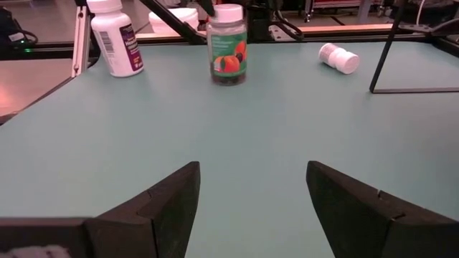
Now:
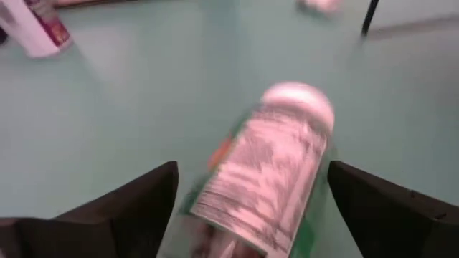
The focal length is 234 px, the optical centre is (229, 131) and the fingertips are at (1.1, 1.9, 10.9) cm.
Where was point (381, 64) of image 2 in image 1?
[381, 115]
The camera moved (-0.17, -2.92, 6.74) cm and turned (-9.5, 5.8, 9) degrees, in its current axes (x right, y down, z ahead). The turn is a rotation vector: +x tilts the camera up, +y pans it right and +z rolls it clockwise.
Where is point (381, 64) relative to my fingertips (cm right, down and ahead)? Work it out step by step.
Same point in image 1: (381, 115)
Lens distortion: small
Corrected for the turn = (381, 115) rotated by (9.5, -5.8, -9) degrees = (346, 56)
Parallax in x = 346 - 381 = -35 px
Pixels from centre = 346 - 229 = 117 px
Depth = (focal length * move right - pixels from centre * move ahead) / parallax = (234 * (-0.17) - 117 * 6.74) / (-35) = (-39.78 - 788.58) / (-35) = -828.36 / (-35) = 23.7 cm
Right of the camera = (x - centre x) * depth / focal length = (381 - 229) * 23.7 / 234 = 15.4 cm
Down from the camera = (y - centre y) * depth / focal length = (64 - 131) * 23.7 / 234 = -6.8 cm
From the fingertips = (right, down, depth) - fingertips = (15.4, -6.8, 23.7) - (1.1, 1.9, 10.9) = (14.3, -8.7, 12.8) cm
Would closing now pinch that exact spot? no
